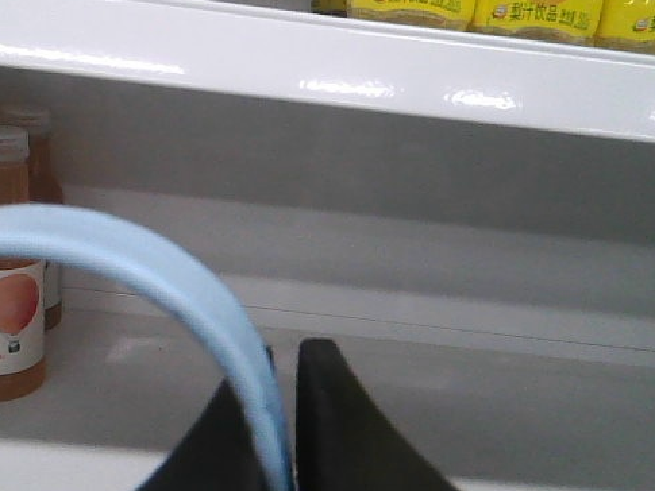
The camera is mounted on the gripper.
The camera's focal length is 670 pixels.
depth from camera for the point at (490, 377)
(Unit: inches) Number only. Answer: 25.3
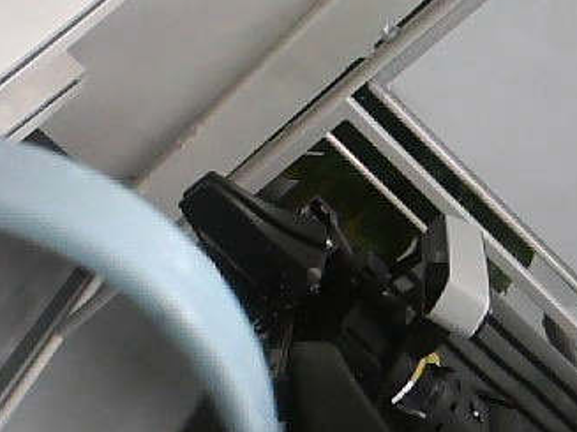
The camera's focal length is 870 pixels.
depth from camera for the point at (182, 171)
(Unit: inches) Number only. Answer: 60.5
